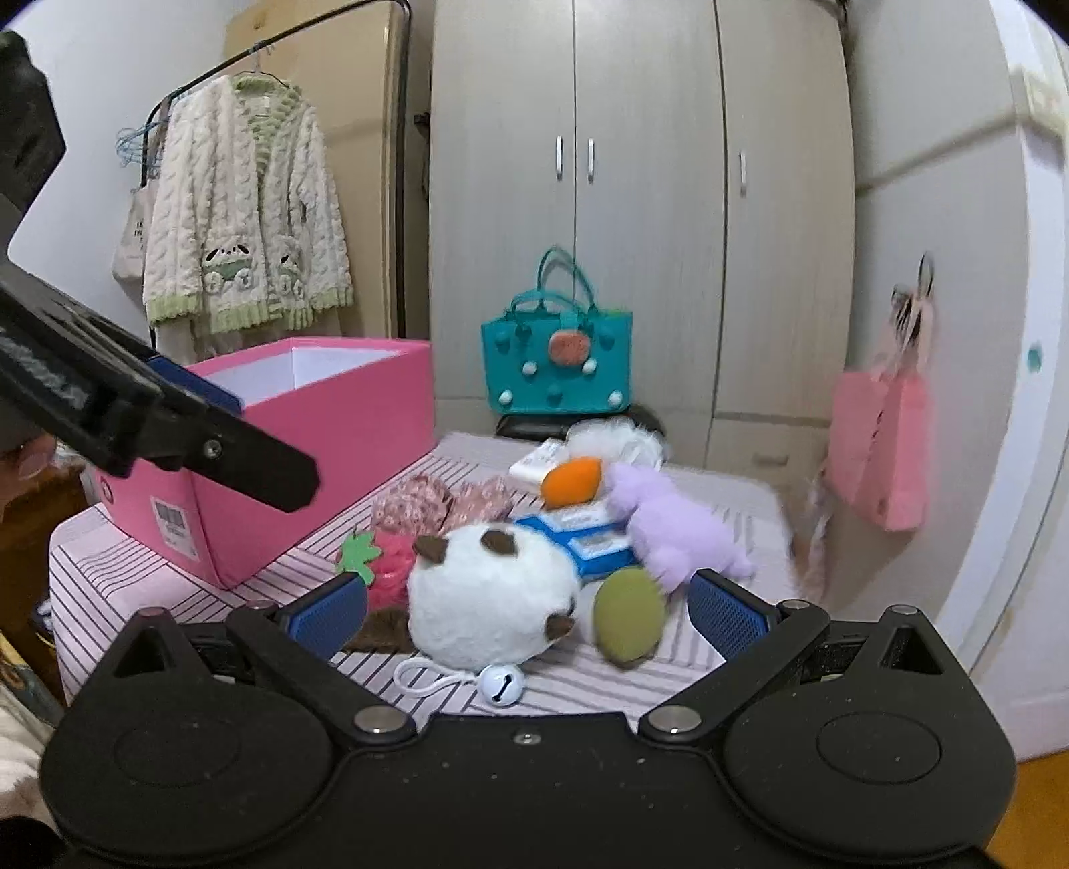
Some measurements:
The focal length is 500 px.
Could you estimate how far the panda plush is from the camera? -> 20.7 cm.
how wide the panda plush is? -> 8.0 cm.
